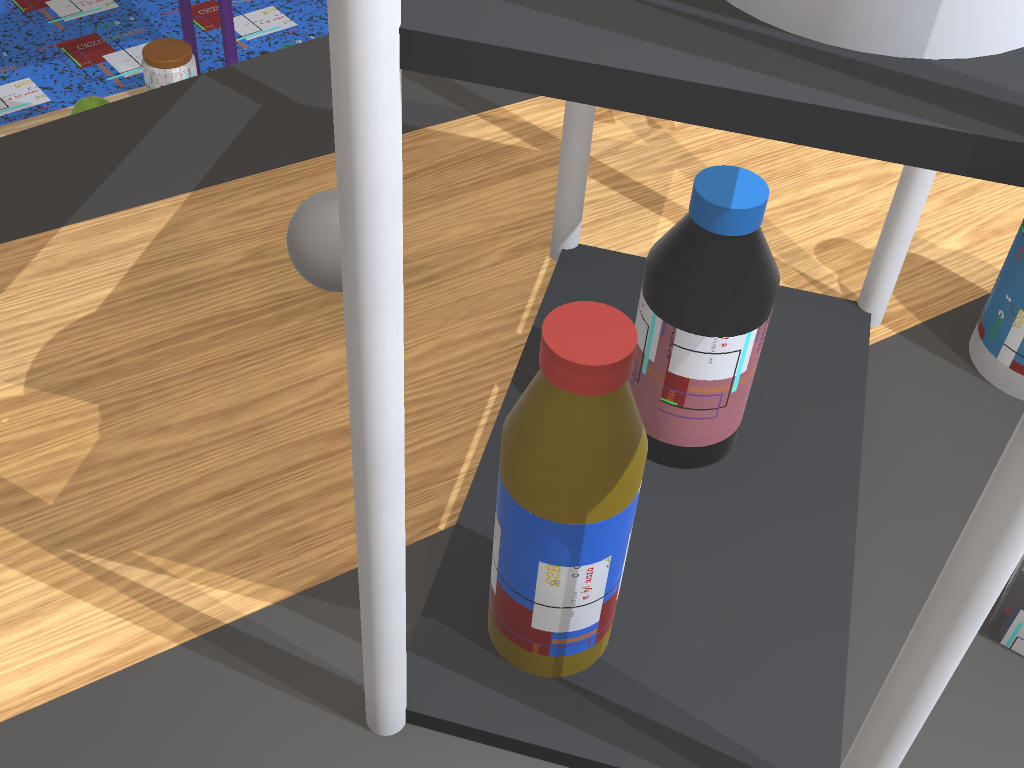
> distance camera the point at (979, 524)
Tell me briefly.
It's about 11.9 in away.
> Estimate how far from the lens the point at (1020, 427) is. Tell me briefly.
Its depth is about 11.0 in.
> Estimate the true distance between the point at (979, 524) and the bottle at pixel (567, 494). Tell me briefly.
My estimate is 5.2 in.
